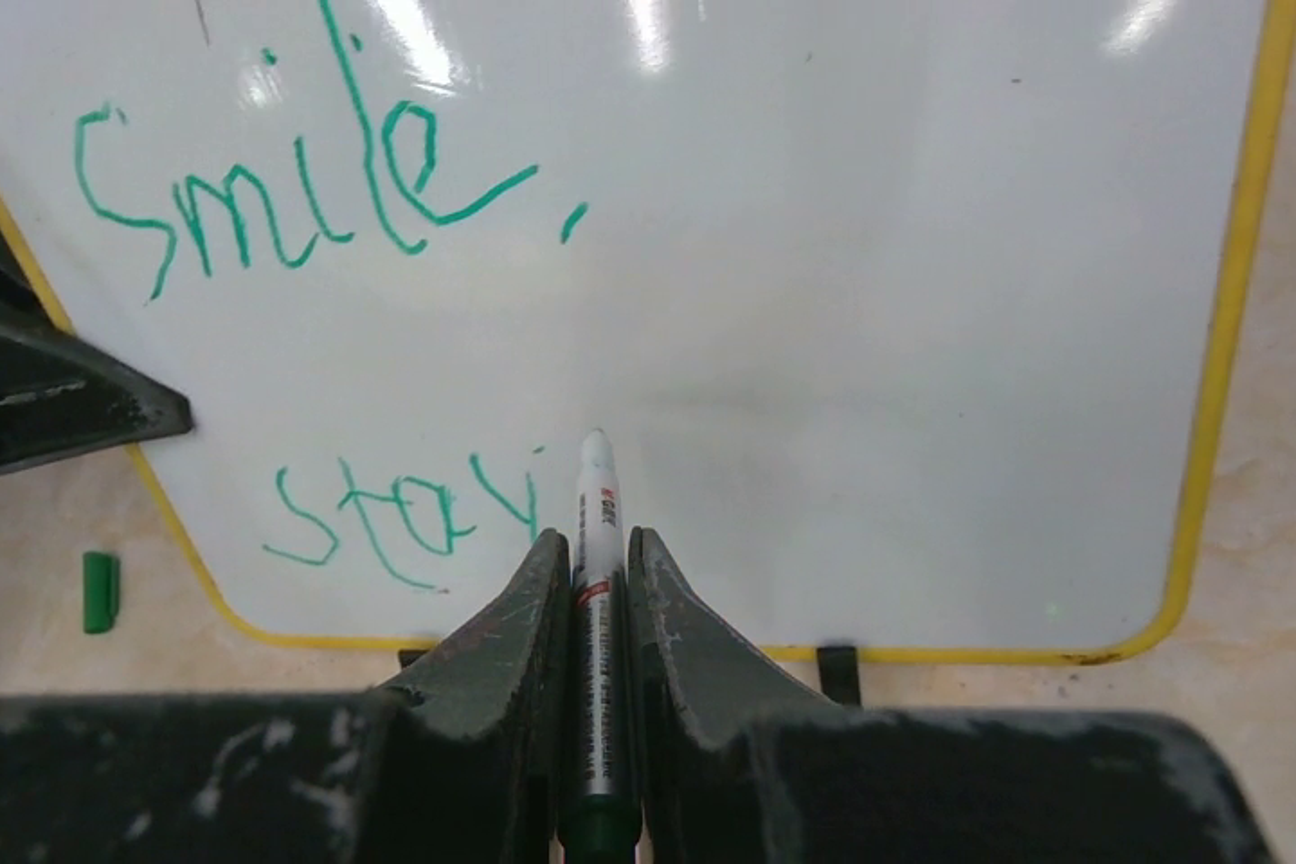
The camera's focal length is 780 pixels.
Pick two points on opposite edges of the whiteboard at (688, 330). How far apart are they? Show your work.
True size ≈ 34.7 cm
Opposite edges: (76, 330), (1233, 330)
Size in the image = 1233 - 76 = 1157 px
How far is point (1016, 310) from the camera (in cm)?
19.4
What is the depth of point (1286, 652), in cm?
25.4
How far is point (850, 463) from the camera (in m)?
0.23
